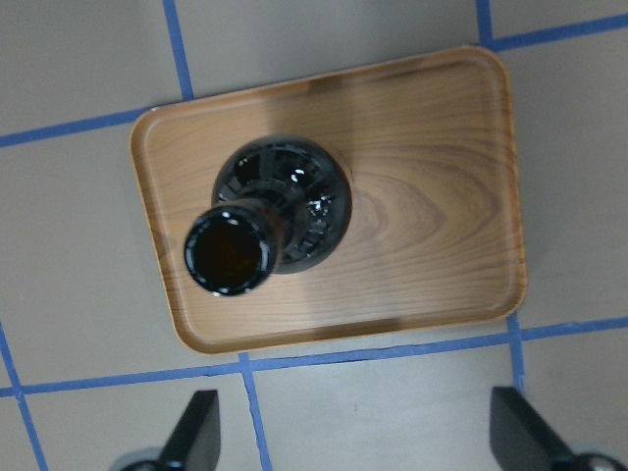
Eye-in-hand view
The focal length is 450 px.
Q: Would the tray near [428, 254] go between two walls 0.13 m apart? (Y/N)
A: N.
Q: How far away does the tray near [428, 254] sit from the point where this was shot?
A: 0.384 m.
